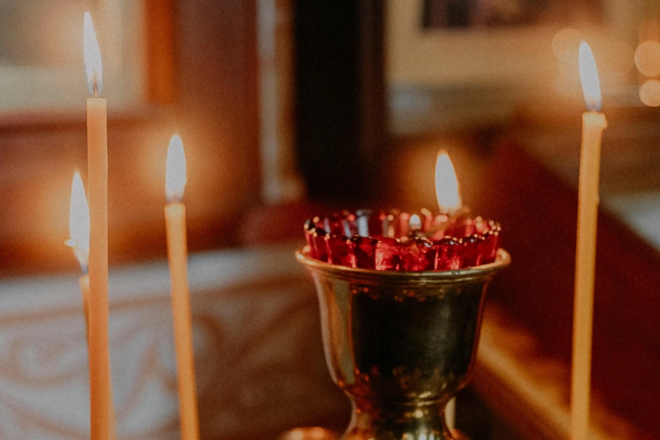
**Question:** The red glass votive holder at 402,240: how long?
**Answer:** Maybe 67 millimeters.

